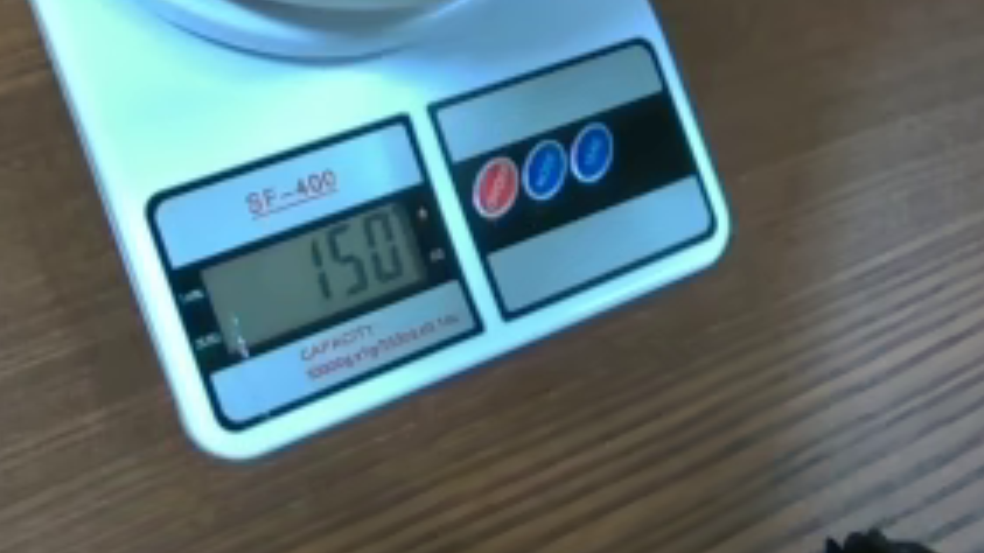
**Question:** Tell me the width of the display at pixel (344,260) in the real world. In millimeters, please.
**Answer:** It measures about 19 millimeters.

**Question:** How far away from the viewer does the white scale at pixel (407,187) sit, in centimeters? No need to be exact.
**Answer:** The white scale at pixel (407,187) sits about 27 centimeters away.

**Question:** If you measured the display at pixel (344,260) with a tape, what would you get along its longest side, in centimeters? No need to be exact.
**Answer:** Somewhere around 5 centimeters.

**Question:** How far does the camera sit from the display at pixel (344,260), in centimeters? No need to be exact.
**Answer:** The display at pixel (344,260) sits about 26 centimeters away.

